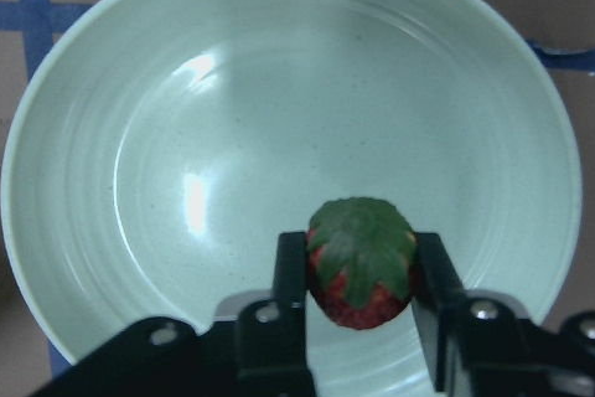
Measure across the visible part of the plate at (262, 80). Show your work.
Real size ≈ 18.1 cm
Edges: (4, 164), (565, 114)
Size in pixels = √((565 − 4)² + (164 − 114)²) = 563 px
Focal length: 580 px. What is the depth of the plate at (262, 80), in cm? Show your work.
Distance from the camera = focal length × real size ÷ size in pixels = 580 × 18.1 ÷ 563 = 18.6 cm
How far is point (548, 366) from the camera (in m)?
0.092
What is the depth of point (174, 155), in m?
0.206
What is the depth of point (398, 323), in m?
0.237
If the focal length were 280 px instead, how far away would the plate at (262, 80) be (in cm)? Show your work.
Distance from the camera = focal length × real size ÷ size in pixels = 280 × 18.1 ÷ 563 = 9.0 cm
